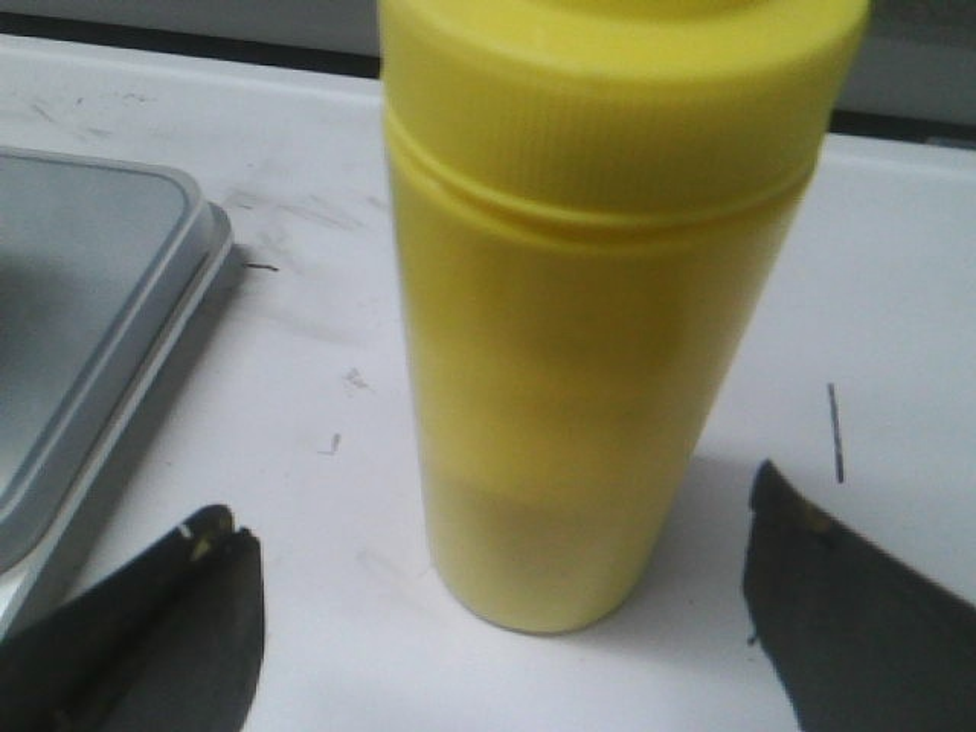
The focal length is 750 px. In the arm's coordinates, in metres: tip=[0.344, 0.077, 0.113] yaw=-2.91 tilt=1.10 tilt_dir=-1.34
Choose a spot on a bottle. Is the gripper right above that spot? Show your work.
Bottle: pixel (604, 159)
Where the gripper would land: (503, 728)
Offset right in the picture ~ 0.012 m
Offset up in the picture ~ 0.017 m
Picture right, in the arm's axes = (cos(yaw), sin(yaw)) = (cos(-2.91), sin(-2.91)) = (-0.973, -0.230)
Picture up, in the arm's axes = (-sin(yaw), cos(yaw)) = (0.230, -0.973)
Move = offset right * picture right + offset up * picture up = 0.012 * (-0.973, -0.230) + 0.017 * (0.230, -0.973) = (-0.008, -0.019) m
Target = tip + move = (0.344, 0.077) + (-0.008, -0.019) = (0.336, 0.058) m
Length of the move = sqrt((-0.008)**2 + (-0.019)**2) = 0.021 m
Lined up (within 0.02 m)? 0.021 >= 0.02, so no
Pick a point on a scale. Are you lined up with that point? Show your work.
Scale: pixel (113, 247)
Where the gripper would land: (503, 728)
Offset right in the picture ~ -0.119 m
Offset up in the picture ~ 0.130 m
Picture right, in the arm's axes = (cos(yaw), sin(yaw)) = (cos(-2.91), sin(-2.91)) = (-0.973, -0.230)
Picture up, in the arm's axes = (-sin(yaw), cos(yaw)) = (0.230, -0.973)
Move = offset right * picture right + offset up * picture up = -0.119 * (-0.973, -0.230) + 0.130 * (0.230, -0.973) = (0.146, -0.099) m
Target = tip + move = (0.344, 0.077) + (0.146, -0.099) = (0.490, -0.022) m
Length of the move = sqrt(0.146**2 + (-0.099)**2) = 0.176 m
Lined up (within 0.02 m)? 0.176 >= 0.02, so no
